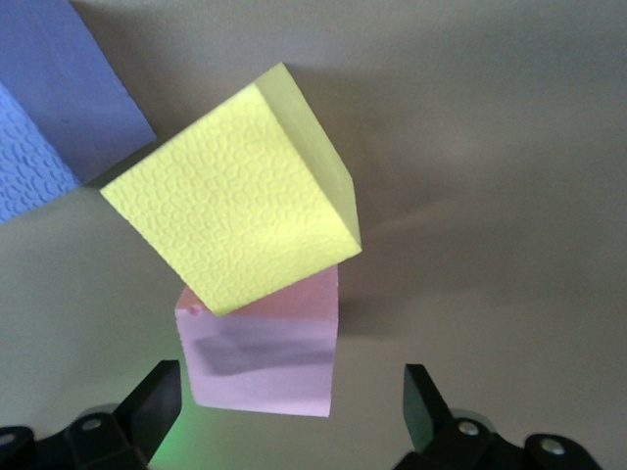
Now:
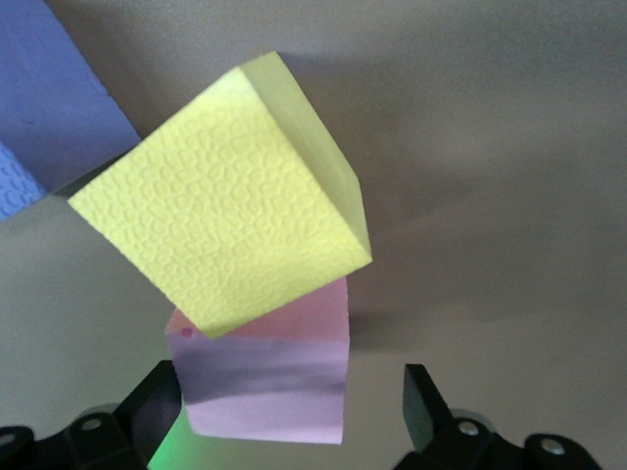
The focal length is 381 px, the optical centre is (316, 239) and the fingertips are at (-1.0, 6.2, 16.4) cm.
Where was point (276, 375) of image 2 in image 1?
[272, 351]
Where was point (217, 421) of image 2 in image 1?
[218, 393]
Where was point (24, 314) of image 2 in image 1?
[37, 295]
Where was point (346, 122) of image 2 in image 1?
[343, 128]
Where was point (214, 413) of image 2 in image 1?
[215, 385]
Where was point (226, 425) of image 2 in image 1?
[226, 397]
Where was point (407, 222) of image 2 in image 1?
[395, 218]
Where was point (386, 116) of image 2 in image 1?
[379, 123]
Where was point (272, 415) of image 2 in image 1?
[267, 388]
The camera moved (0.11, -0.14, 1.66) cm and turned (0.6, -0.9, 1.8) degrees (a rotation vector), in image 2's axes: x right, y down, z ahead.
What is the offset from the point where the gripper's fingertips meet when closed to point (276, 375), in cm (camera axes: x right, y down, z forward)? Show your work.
Match in image 1: (272, 351)
Lens distortion: small
With the camera's turn undone = (272, 351) rotated by (-0.6, 0.9, -1.8) degrees = (282, 356)
Disparity in y = 356 - 375 = -19 px
Pixels from centre = 356 - 239 = 117 px
Depth = (focal length * move down - pixels from centre * move ahead) / disparity = (381 * (-0.14) - 117 * 1.66) / (-19) = (-53.34 - 194.22) / (-19) = -247.56 / (-19) = 13.0 cm
Right of the camera = (x - centre x) * depth / focal length = (276 - 316) * 13.0 / 381 = -1.4 cm
Down from the camera = (y - centre y) * depth / focal length = (375 - 239) * 13.0 / 381 = 4.6 cm
Offset = (right, down, depth) - fingertips = (-1.4, 4.6, 13.0) - (-1.0, 6.2, 16.4) = (-0.4, -1.6, -3.4) cm
Between the fingers? no
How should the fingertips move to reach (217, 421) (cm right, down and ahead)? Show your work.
Match in image 1: (218, 393)
Lens distortion: small
With the camera's turn undone = (218, 393) rotated by (-0.6, 0.9, -1.8) degrees = (229, 400)
Disparity in y = 400 - 421 = -21 px
Pixels from centre = 400 - 239 = 161 px
Depth = (focal length * move down - pixels from centre * move ahead) / disparity = (381 * (-0.14) - 161 * 1.66) / (-21) = (-53.34 - 267.26) / (-21) = -320.6 / (-21) = 15.3 cm
Right of the camera = (x - centre x) * depth / focal length = (217 - 316) * 15.3 / 381 = -4.0 cm
Down from the camera = (y - centre y) * depth / focal length = (421 - 239) * 15.3 / 381 = 7.3 cm
Offset = (right, down, depth) - fingertips = (-4.0, 7.3, 15.3) - (-1.0, 6.2, 16.4) = (-3.0, 1.1, -1.1) cm
Between the fingers? maybe
